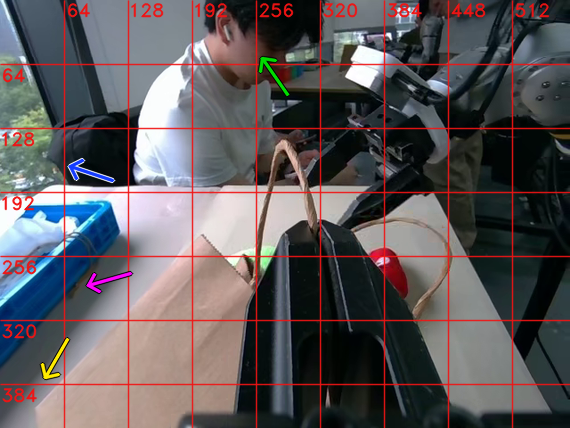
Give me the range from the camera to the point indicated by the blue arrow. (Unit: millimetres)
about 906mm

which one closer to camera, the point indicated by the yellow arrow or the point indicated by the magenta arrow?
the point indicated by the yellow arrow

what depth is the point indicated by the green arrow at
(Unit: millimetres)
about 726mm

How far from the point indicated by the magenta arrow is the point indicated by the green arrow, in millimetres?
about 541mm

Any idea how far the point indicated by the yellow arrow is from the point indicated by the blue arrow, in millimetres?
about 718mm

